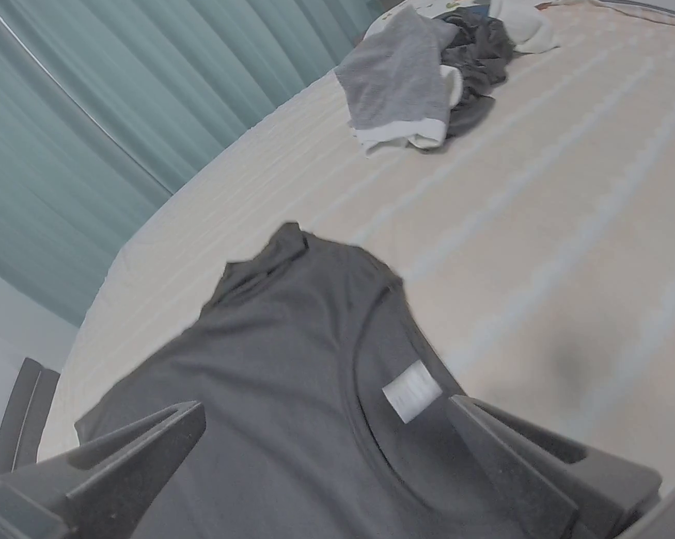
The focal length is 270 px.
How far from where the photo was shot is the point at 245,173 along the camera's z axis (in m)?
0.643

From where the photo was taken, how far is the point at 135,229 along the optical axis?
1.457 meters

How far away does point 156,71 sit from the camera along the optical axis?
987mm

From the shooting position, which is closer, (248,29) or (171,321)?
(171,321)

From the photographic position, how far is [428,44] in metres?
0.259

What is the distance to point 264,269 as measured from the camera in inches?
11.63

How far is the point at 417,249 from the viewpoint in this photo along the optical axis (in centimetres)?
23.0

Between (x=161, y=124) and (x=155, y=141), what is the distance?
103mm

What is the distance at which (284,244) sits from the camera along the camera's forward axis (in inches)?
11.53

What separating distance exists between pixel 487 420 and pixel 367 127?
38.6 cm

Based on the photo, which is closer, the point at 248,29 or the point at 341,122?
the point at 341,122

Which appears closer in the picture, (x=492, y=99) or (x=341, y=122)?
(x=492, y=99)

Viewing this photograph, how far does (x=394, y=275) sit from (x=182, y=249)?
21.00 inches

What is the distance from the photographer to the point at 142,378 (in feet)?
1.024

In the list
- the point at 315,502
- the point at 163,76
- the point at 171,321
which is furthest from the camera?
the point at 163,76

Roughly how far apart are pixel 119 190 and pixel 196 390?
5.450 ft

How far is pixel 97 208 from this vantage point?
1.280 meters

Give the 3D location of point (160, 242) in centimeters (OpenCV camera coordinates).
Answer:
(-54.8, -8.5, 73.0)

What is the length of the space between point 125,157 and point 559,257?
180.8 centimetres

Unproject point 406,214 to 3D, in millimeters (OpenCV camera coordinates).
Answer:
(69, -54, 261)

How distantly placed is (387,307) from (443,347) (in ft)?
0.175

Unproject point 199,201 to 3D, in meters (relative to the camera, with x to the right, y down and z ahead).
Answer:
(-0.414, -0.206, 0.735)

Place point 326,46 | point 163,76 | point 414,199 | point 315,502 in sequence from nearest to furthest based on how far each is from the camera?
point 315,502, point 414,199, point 163,76, point 326,46
